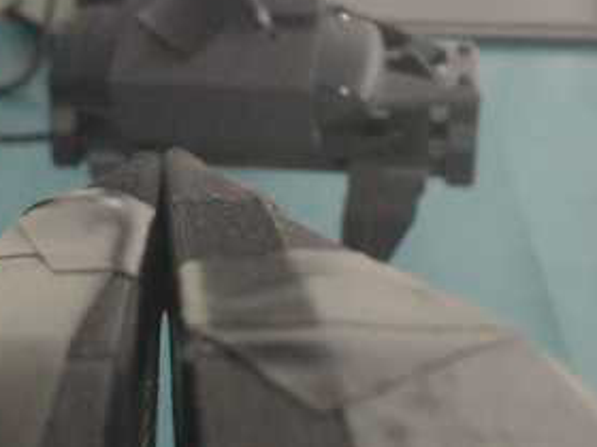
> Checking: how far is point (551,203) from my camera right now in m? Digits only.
0.689
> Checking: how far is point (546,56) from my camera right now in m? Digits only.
0.801
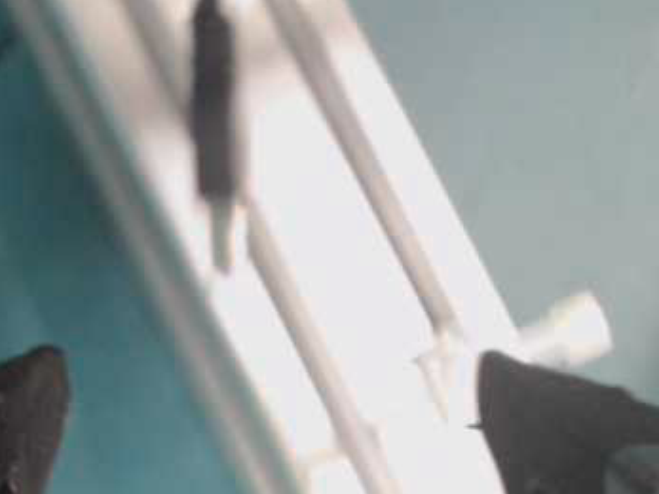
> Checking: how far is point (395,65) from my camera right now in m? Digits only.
0.292
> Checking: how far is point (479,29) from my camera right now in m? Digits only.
0.306
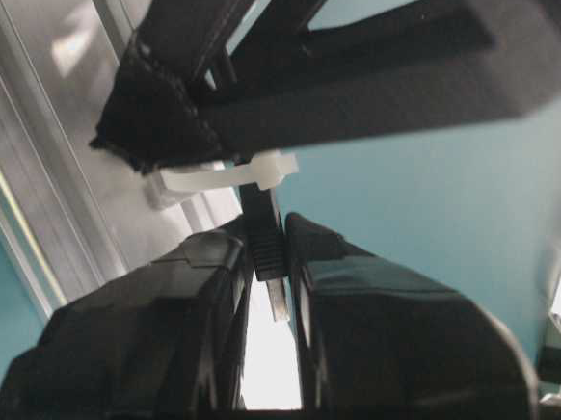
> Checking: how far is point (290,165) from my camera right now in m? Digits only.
0.156
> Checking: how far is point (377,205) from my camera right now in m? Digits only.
0.259
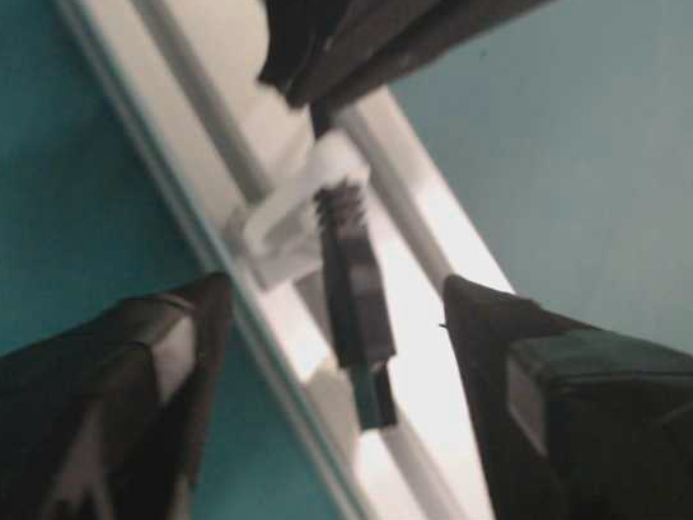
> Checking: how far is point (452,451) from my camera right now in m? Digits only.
0.179
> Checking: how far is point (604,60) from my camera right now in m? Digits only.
0.255
